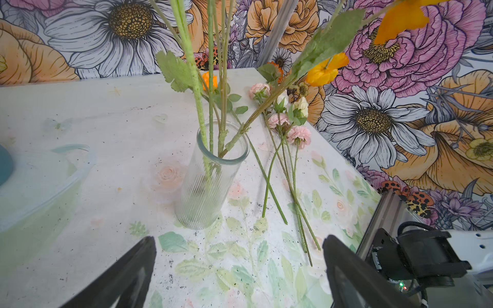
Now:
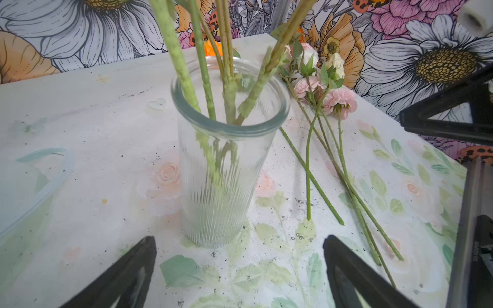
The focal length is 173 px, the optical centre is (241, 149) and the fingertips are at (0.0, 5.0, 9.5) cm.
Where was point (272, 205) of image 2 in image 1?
[240, 206]
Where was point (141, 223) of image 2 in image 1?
[146, 208]
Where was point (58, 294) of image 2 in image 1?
[88, 247]
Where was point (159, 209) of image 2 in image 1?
[159, 199]
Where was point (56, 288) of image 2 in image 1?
[86, 243]
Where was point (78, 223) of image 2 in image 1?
[100, 203]
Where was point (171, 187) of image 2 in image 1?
[169, 184]
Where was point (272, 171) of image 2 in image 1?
[243, 181]
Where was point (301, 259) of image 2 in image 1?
[255, 243]
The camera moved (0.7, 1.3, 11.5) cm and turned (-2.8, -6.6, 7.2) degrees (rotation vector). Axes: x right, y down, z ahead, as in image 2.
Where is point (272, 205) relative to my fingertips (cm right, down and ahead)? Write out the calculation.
In image 1: (240, 206)
Lens distortion: small
Without the rotation = (240, 206) rotated by (2.8, 6.6, -7.2) degrees = (266, 196)
Shift in y = 196 - 205 = -9 px, too small to triangulate
Estimated depth ≈ 27.5 cm
Right of the camera ≈ 5.0 cm
Down from the camera ≈ 8.5 cm
From the fingertips = (right, down, depth) - fingertips = (5.0, 8.5, 27.5) - (0.0, 5.0, 9.5) = (5.0, 3.5, 18.0) cm
Is that point where the fingertips would close? no
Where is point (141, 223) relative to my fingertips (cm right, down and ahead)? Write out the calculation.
In image 1: (146, 208)
Lens distortion: small
Without the rotation = (146, 208) rotated by (2.8, 6.6, -7.2) degrees = (179, 205)
Shift in x = 179 - 141 = 38 px
Pixels from centre = 179 - 241 = -62 px
Depth = (focal length * move right - pixels from centre * move ahead) / shift = (173 * 0.7 - (-62) * 11.5) / 38 = (121.1 - (-713)) / 38 = 834.1 / 38 = 21.9 cm
Right of the camera ≈ -12.6 cm
Down from the camera ≈ 8.9 cm
From the fingertips = (right, down, depth) - fingertips = (-12.6, 8.9, 21.9) - (0.0, 5.0, 9.5) = (-12.6, 3.9, 12.4) cm
Is that point where the fingertips would close? no
